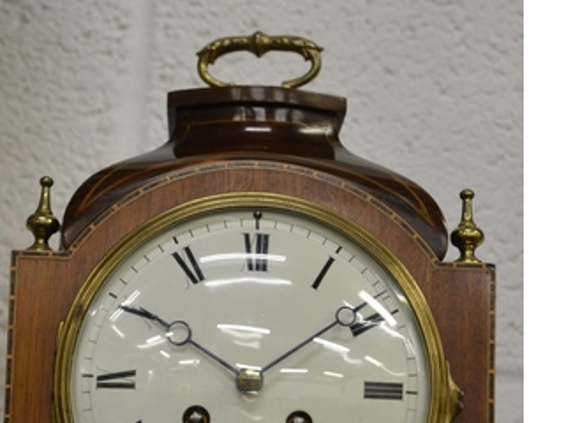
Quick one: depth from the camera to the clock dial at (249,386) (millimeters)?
862
